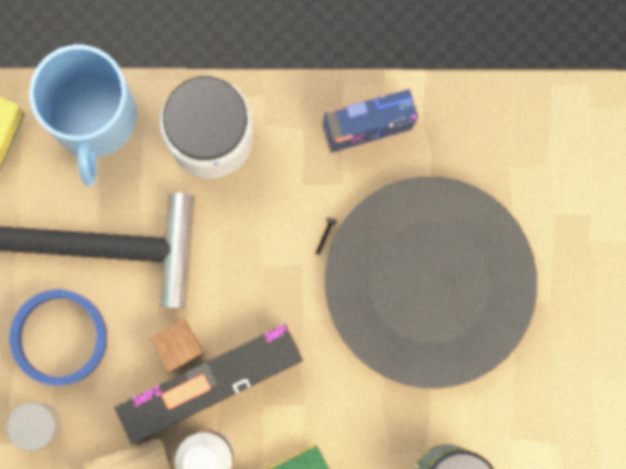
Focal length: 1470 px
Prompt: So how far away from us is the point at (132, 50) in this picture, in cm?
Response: 216 cm

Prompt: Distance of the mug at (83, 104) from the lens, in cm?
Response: 144 cm

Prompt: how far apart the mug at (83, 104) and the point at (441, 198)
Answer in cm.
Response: 36 cm

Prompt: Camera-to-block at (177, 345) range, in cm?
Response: 139 cm

